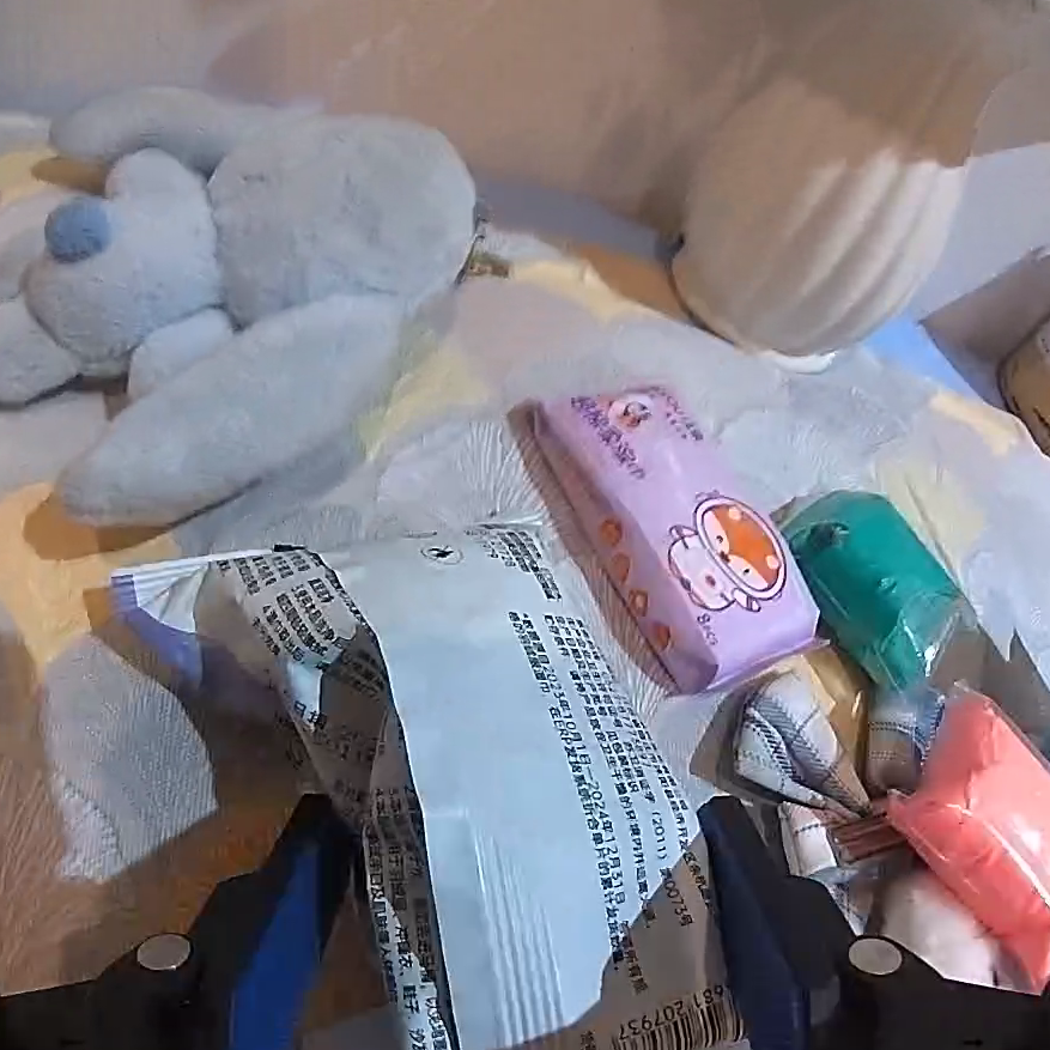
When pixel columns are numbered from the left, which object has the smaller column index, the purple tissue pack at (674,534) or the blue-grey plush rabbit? the blue-grey plush rabbit
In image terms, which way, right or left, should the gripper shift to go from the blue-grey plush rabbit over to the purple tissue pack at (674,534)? right
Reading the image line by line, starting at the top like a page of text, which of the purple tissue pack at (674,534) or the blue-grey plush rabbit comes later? the purple tissue pack
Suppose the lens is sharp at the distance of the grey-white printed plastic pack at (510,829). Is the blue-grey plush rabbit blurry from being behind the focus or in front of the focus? behind the focus
